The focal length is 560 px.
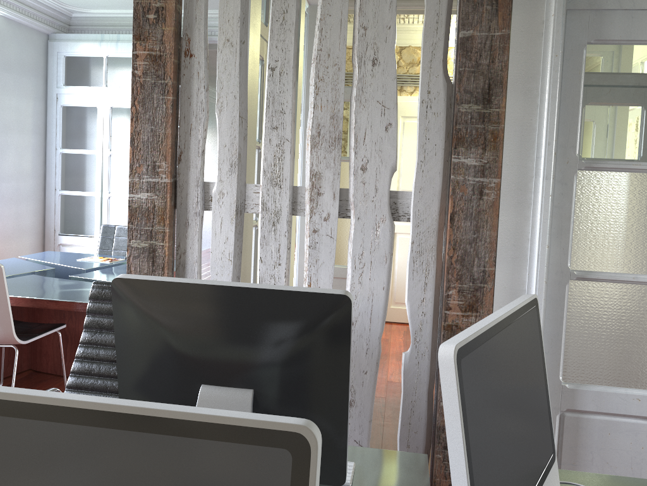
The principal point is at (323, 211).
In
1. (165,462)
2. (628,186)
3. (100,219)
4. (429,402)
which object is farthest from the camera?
(100,219)

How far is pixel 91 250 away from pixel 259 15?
4.04 metres

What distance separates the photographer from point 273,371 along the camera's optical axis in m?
1.08

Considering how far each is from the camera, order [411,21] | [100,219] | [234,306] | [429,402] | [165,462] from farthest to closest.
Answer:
1. [100,219]
2. [411,21]
3. [429,402]
4. [234,306]
5. [165,462]

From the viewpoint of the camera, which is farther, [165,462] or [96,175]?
[96,175]

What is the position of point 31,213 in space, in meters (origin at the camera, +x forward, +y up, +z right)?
(5.66, -0.02, -2.95)

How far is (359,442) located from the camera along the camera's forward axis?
2.24 metres

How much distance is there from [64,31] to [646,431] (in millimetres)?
6138

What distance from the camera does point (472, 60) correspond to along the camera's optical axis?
6.75 ft

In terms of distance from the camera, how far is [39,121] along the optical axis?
5.70 metres

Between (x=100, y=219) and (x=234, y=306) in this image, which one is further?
(x=100, y=219)

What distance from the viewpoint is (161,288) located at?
110cm

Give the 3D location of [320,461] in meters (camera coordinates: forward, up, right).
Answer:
(0.49, -0.22, 0.00)

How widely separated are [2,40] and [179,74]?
151 inches

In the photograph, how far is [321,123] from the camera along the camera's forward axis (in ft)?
7.20

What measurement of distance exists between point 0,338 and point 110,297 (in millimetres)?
1455

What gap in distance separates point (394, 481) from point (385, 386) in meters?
2.70

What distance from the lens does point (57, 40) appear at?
574 cm

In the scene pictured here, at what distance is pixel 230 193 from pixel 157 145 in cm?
35

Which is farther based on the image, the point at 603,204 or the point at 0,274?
the point at 0,274

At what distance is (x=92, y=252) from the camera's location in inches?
229

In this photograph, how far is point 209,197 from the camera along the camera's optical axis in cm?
229

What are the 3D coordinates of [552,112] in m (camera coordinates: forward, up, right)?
(2.00, 0.36, 0.82)
